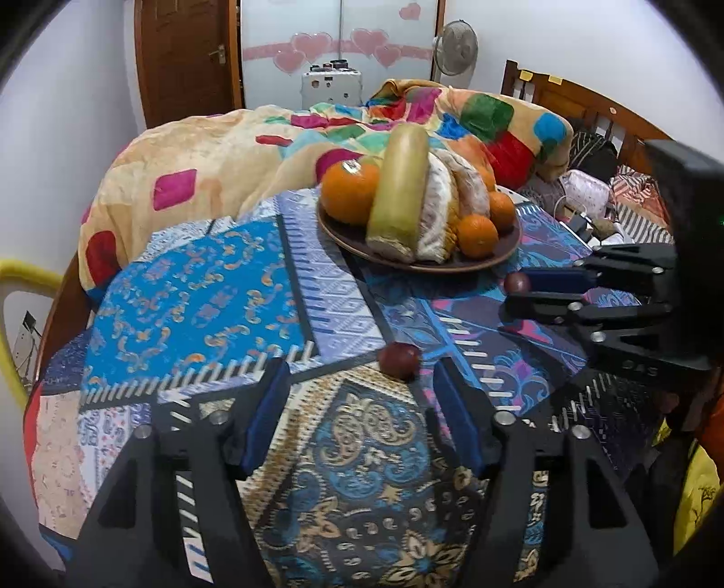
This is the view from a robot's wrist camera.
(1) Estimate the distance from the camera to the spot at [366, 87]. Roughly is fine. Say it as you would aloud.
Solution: One hundred sixty-two centimetres
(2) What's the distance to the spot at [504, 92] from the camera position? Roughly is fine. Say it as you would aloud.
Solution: One hundred nineteen centimetres
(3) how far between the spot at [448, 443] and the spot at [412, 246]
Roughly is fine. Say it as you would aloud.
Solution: Twelve centimetres
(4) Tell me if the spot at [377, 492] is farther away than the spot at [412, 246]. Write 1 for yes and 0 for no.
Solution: 0
